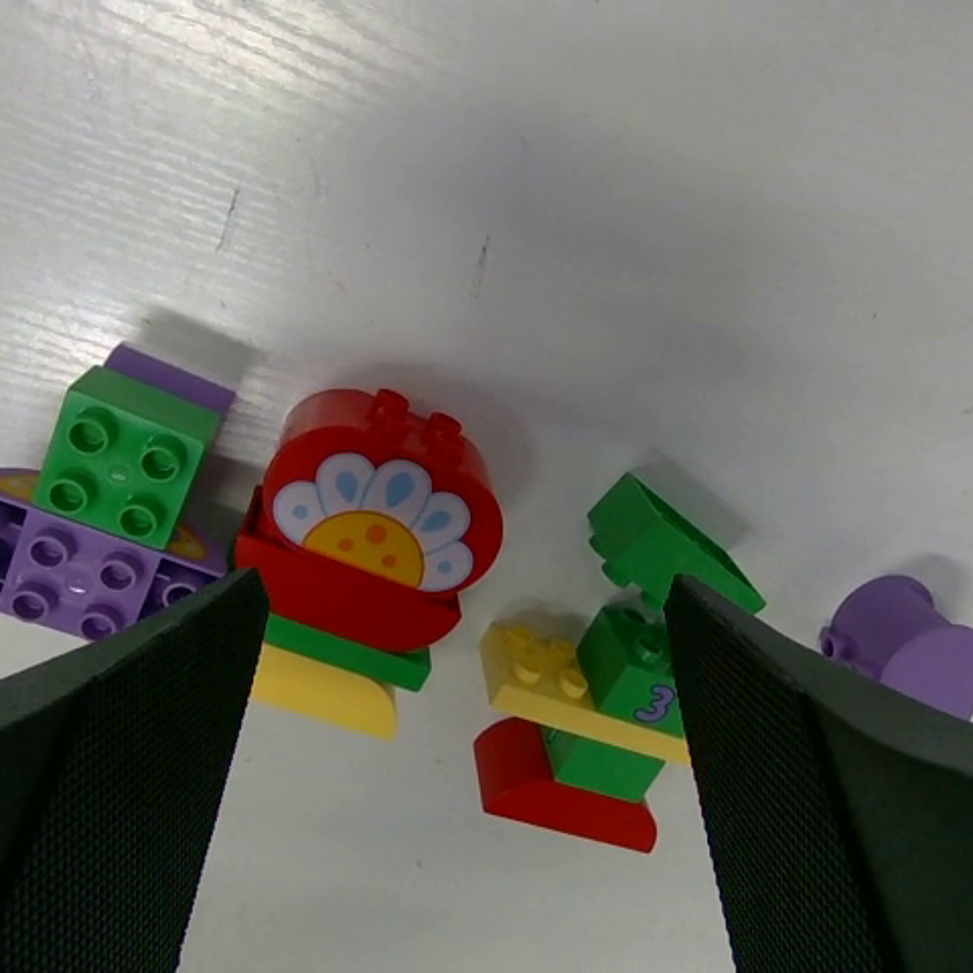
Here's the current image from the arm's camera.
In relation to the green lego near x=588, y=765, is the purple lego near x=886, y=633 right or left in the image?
Right
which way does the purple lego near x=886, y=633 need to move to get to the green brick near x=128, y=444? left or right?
Left
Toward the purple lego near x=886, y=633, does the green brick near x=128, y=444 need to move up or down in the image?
Down
